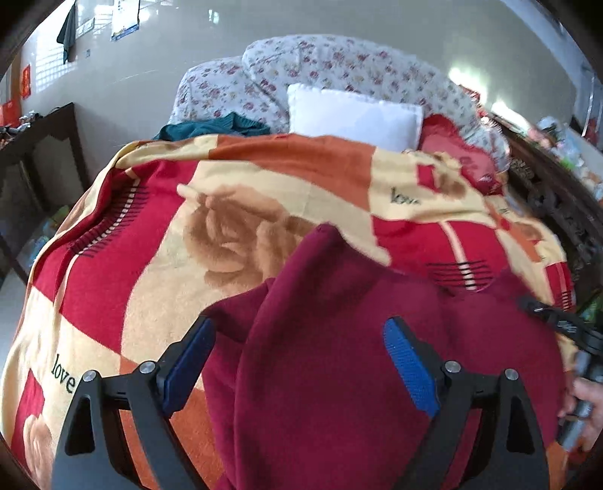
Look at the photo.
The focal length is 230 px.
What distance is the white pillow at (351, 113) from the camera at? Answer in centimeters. 53.3 centimeters.
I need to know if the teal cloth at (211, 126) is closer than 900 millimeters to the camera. Yes
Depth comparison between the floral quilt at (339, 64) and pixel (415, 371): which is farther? The floral quilt at (339, 64), I'd say.
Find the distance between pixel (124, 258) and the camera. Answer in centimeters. Close to 18.3 centimeters.
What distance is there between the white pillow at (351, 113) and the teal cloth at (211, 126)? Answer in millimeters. Best guess: 367 millimeters.
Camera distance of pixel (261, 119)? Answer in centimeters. It's 59.0 centimeters away.
